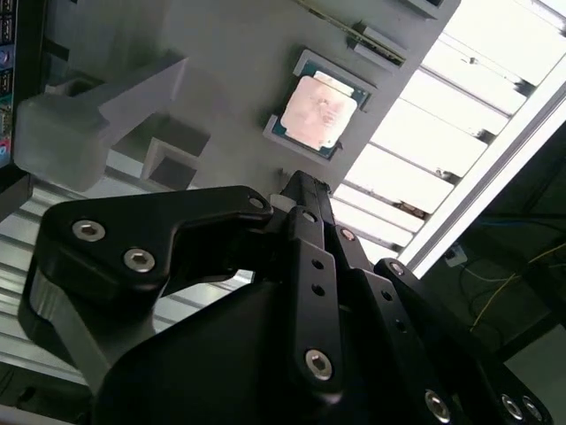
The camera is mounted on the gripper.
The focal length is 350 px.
<question>In this image, which is closer: point <482, 274> or point <457, 44>?
A. point <457, 44>
B. point <482, 274></question>
<answer>A</answer>
<question>From the camera, how far is point <346, 170>?
A. 198 mm
B. 277 mm
C. 389 mm</question>
<answer>B</answer>
<question>Has point <414, 225> got more than 500 mm of space between it and the camera?
A. No
B. Yes</question>
<answer>A</answer>
<question>How far is point <539, 16> from where the picture was taken?
A. 319 mm
B. 224 mm</question>
<answer>B</answer>
<question>Given point <311, 215> and point <436, 301>, return the one closer to the camera.
A. point <436, 301>
B. point <311, 215></question>
<answer>A</answer>
